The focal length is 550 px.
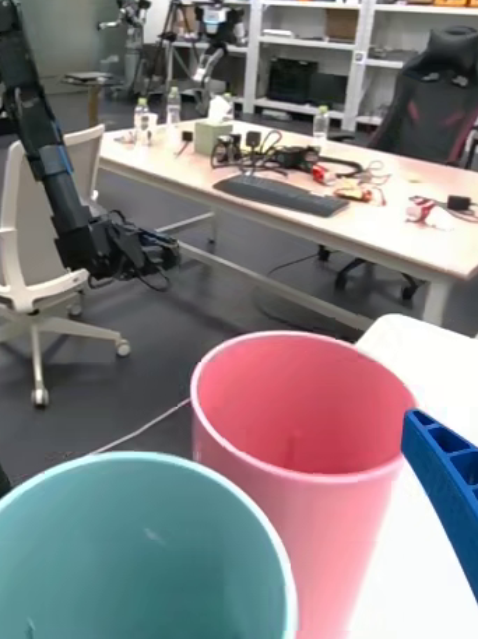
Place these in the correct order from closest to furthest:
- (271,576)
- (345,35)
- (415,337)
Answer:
(271,576) → (415,337) → (345,35)

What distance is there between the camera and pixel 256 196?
1.779 metres

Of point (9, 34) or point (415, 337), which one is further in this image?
point (415, 337)

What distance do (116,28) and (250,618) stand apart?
8488mm

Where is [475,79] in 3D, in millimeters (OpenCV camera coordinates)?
(1176, -1197, 2708)

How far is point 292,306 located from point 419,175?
88.4 centimetres

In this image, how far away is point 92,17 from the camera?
23.289 ft

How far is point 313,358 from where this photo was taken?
47.5 cm

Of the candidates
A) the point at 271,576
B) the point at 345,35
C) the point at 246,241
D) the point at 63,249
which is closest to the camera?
the point at 271,576

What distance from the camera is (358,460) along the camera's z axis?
1.565 feet

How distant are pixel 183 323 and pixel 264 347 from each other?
2084 millimetres

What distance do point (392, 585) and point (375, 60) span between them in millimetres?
6835

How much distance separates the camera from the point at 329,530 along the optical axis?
0.355 meters

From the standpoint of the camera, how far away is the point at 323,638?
433 mm

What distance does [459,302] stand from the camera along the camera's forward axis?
9.828ft

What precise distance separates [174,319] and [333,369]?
2.113 metres

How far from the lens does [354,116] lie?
6.748 metres

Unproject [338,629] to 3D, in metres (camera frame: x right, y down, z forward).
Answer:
(0.075, 0.234, 0.440)

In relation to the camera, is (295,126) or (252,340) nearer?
(252,340)

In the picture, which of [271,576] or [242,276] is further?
[242,276]

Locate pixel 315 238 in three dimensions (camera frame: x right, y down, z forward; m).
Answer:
(0.226, -0.245, 1.645)

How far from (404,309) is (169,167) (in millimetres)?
1415

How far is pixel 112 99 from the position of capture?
7.054m
